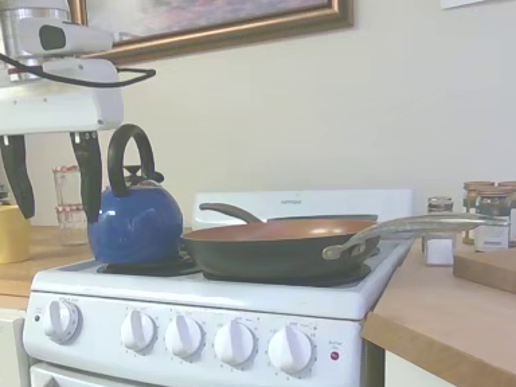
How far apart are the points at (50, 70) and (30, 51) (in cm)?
2.6
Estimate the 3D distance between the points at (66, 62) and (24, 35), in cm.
5.0
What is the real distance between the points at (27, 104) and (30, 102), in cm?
0.4
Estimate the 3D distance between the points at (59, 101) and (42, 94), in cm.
2.5
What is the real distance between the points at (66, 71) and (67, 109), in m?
0.038
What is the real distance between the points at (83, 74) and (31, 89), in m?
0.082
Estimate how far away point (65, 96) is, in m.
0.552
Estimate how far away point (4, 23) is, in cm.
53.4
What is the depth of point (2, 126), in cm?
60.6
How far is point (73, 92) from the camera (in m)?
0.546
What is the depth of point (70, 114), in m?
0.554
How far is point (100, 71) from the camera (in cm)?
53.1
